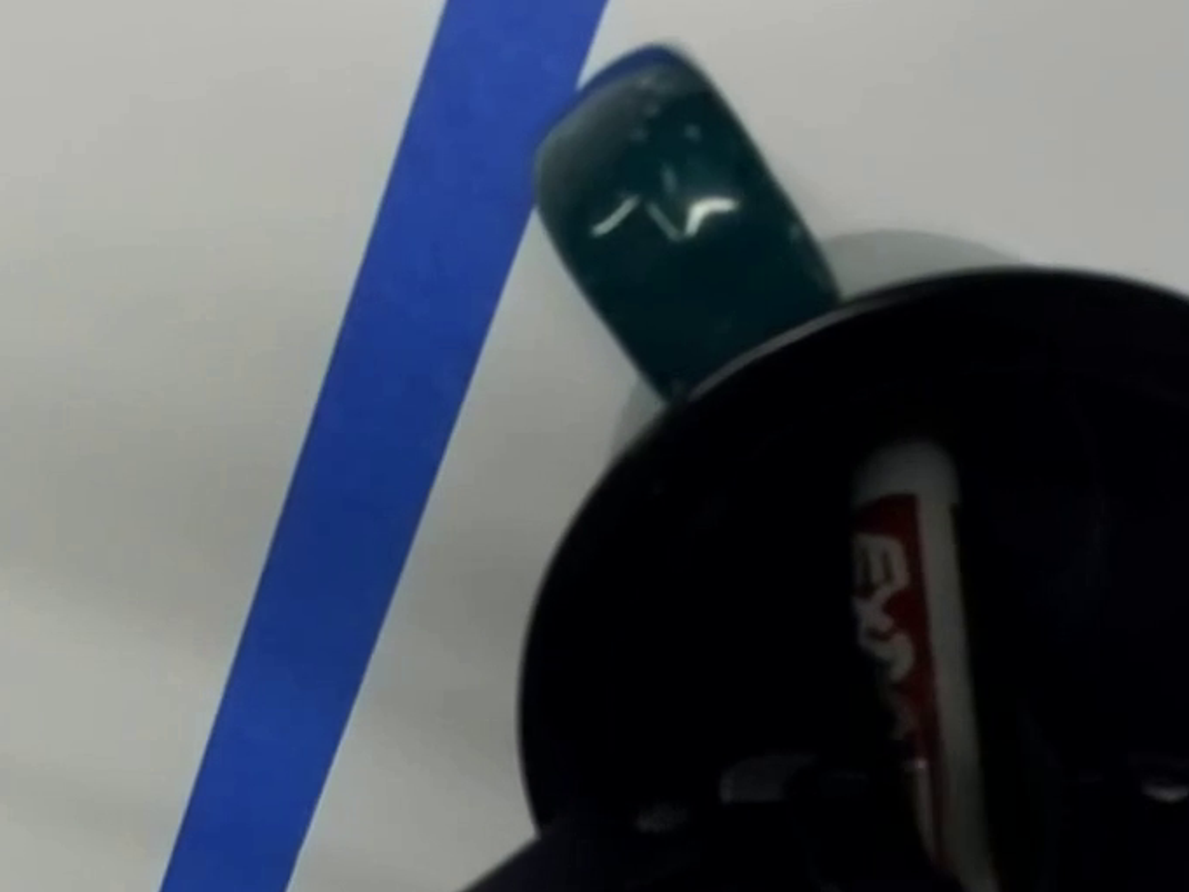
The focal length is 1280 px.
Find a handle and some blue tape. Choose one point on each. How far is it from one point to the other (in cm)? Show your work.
Handle: pixel (690, 220), depth ~ 14.2 cm
Blue tape: pixel (330, 589), depth ~ 23.6 cm
Gap across the image ~ 7.7 cm
Depth gap = 23.6 - 14.2 = 9.4 cm
Total distance = sqrt(gap across the image**2 + depth gap**2) = sqrt(7.7**2 + 9.4**2) = 12.2 cm
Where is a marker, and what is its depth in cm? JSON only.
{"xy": [908, 639], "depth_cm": 16.0}
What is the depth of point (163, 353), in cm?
22.1
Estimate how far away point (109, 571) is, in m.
0.23
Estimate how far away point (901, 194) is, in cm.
21.1
